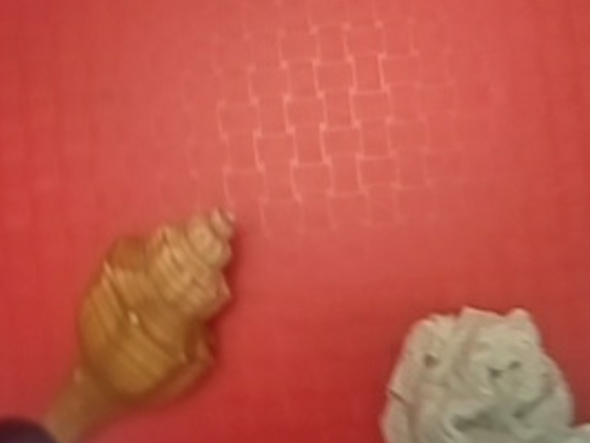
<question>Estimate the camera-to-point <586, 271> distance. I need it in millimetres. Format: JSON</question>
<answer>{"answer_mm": 185}</answer>
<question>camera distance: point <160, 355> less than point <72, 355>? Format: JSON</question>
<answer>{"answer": true}</answer>
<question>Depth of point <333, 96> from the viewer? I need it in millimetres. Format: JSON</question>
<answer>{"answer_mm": 189}</answer>
